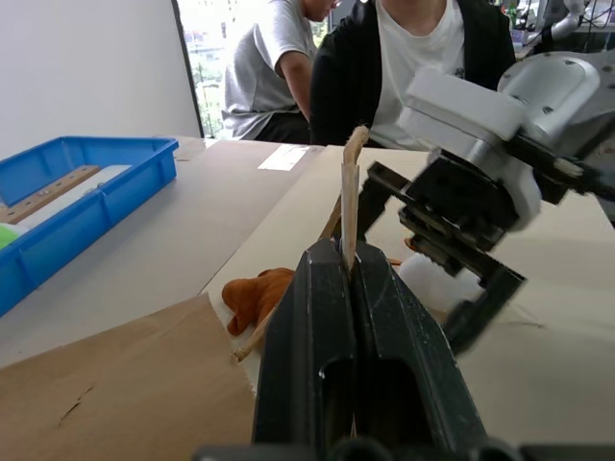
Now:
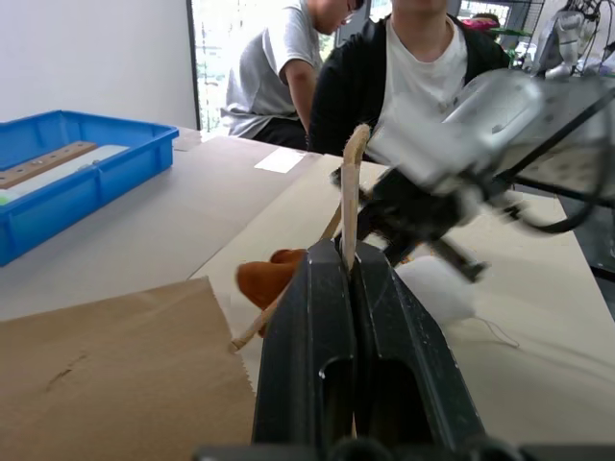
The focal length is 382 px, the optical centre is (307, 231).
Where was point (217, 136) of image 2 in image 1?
[220, 141]
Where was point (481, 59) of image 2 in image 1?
[479, 24]
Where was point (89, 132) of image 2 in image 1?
[92, 154]
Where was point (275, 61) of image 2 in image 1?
[269, 56]
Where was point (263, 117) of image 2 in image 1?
[265, 114]
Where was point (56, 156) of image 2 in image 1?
[62, 183]
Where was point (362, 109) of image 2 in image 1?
[361, 94]
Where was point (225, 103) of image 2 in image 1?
[225, 105]
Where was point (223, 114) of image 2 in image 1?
[224, 117]
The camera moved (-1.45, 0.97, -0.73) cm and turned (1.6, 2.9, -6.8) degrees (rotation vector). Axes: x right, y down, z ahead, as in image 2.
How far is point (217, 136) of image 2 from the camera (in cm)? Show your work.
Same point in image 1: (220, 141)
Lens distortion: small
With the camera's turn undone = (220, 141) rotated by (-1.6, -2.9, 6.8) degrees = (211, 140)
Shift in x = 211 − 217 = -6 px, too small to triangulate
Estimated depth ≈ 80.2 cm
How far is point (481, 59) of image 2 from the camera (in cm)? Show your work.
Same point in image 1: (479, 24)
Lens distortion: small
With the camera's turn undone = (479, 24) rotated by (-1.6, -2.9, 6.8) degrees = (476, 62)
Shift in x = 476 − 481 = -5 px, too small to triangulate
Estimated depth ≈ 87.9 cm
